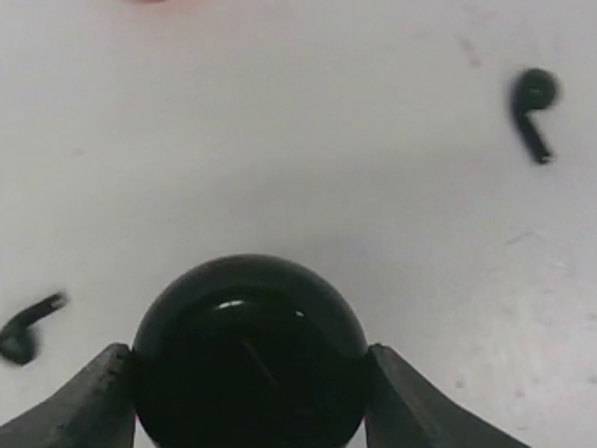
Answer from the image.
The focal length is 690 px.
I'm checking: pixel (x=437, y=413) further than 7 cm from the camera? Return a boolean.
true
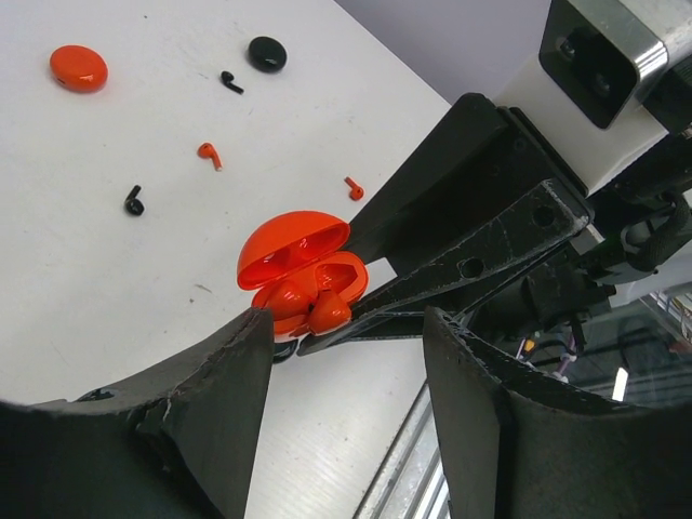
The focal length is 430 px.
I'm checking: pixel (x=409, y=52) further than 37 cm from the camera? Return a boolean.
true
